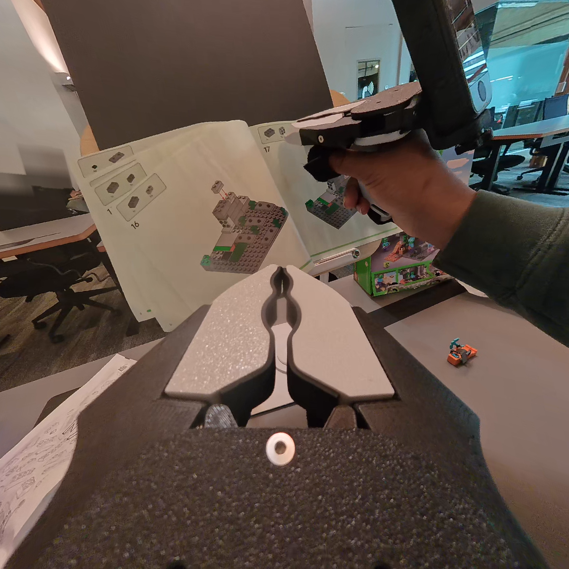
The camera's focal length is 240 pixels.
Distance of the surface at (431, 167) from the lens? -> 190 mm
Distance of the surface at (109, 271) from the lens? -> 1636 mm
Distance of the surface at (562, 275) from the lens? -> 156 mm
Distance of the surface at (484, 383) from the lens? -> 321 mm
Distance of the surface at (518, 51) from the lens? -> 4213 mm
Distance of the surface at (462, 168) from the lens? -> 427 mm
